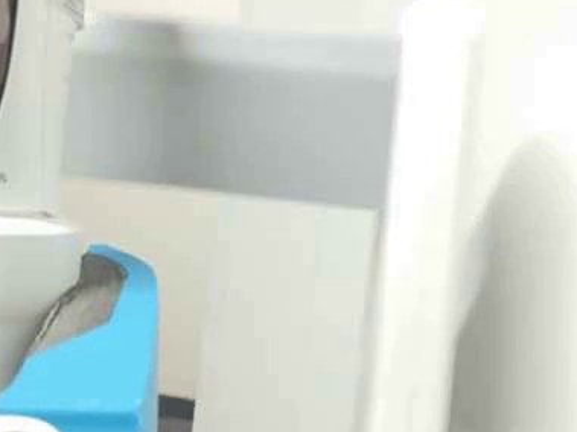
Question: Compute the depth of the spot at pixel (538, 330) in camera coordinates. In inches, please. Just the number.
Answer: 8.7

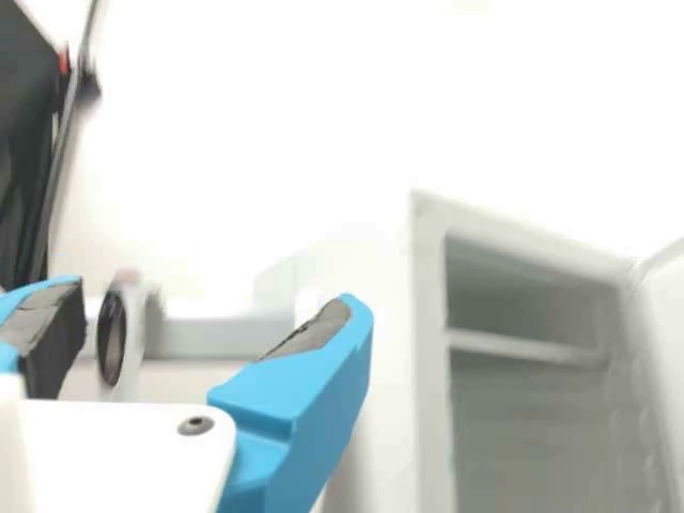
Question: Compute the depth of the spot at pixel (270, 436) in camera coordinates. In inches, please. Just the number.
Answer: 2.8

